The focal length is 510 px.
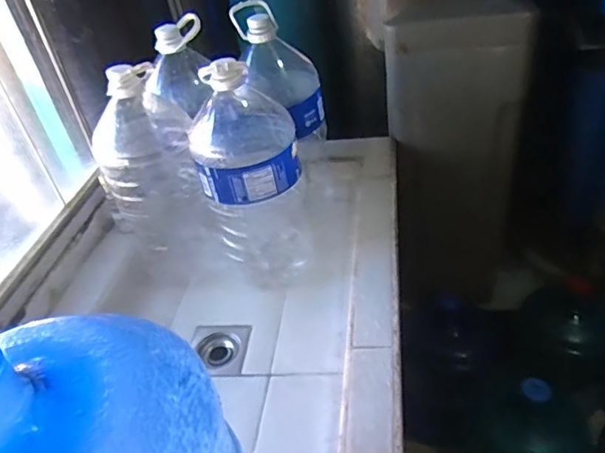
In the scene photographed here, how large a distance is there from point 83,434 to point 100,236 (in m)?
0.798

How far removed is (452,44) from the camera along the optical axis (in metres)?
0.999

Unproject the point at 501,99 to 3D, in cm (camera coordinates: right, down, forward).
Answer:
(43.9, -28.1, 110.6)

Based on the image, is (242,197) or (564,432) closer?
(242,197)

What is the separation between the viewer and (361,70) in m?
1.471

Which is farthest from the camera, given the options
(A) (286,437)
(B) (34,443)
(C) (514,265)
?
(C) (514,265)

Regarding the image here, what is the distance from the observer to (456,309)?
1.265 meters

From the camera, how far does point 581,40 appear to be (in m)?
1.146

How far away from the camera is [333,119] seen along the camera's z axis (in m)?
1.576

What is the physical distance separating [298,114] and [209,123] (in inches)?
7.62

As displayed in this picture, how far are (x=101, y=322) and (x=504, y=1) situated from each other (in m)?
0.953

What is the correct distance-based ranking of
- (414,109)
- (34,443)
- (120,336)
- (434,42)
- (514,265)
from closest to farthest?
(34,443), (120,336), (434,42), (414,109), (514,265)

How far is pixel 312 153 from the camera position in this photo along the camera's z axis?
1.113m

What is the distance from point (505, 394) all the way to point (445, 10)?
89.1 centimetres

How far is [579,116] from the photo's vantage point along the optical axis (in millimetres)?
1208

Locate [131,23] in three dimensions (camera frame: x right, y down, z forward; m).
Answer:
(-0.481, -0.576, 1.493)

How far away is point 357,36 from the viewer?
4.633ft

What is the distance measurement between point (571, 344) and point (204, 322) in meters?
0.967

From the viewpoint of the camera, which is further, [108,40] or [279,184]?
[108,40]

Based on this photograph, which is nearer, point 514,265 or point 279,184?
point 279,184

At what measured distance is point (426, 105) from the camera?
3.693 ft

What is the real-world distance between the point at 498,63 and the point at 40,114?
103.5 cm

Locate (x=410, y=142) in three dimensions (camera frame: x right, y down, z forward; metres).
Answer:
(0.256, -0.200, 1.203)
